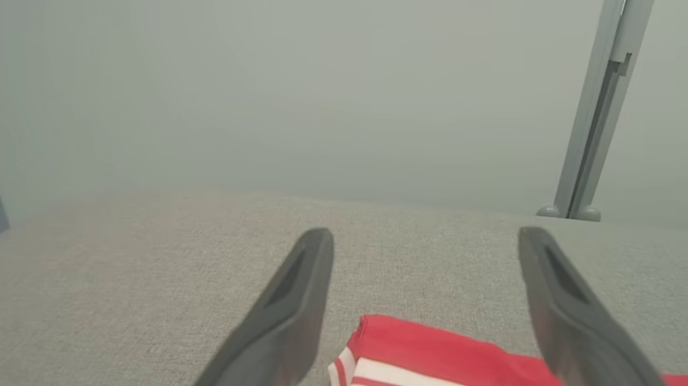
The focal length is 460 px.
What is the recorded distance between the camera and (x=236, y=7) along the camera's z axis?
0.679 meters

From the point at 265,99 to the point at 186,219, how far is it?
343 mm

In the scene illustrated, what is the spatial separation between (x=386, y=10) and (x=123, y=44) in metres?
0.373

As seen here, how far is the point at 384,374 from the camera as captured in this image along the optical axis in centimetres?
21.0

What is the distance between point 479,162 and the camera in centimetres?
71.5

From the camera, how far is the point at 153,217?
1.404 feet

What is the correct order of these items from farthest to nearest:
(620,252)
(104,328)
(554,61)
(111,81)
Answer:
1. (111,81)
2. (554,61)
3. (620,252)
4. (104,328)

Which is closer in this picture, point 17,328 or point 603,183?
point 17,328

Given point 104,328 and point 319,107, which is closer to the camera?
point 104,328

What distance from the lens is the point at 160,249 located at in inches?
14.72

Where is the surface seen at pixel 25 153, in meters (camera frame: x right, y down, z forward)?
(-0.490, -0.060, 0.812)

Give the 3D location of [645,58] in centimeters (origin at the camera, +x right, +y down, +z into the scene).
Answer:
(45.1, -20.7, 62.7)

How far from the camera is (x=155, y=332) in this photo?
0.938 feet

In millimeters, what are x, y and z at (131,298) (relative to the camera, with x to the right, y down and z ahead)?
(-133, 68, 318)

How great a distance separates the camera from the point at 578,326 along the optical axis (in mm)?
71

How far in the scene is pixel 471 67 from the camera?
2.184 feet

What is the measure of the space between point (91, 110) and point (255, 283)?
566mm

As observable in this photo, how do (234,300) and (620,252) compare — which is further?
(620,252)

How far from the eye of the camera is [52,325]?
0.977 feet

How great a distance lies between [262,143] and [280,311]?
684mm

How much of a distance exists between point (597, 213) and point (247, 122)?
1.926 ft

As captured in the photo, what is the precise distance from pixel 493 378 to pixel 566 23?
23.19 inches

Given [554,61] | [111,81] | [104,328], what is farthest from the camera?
[111,81]
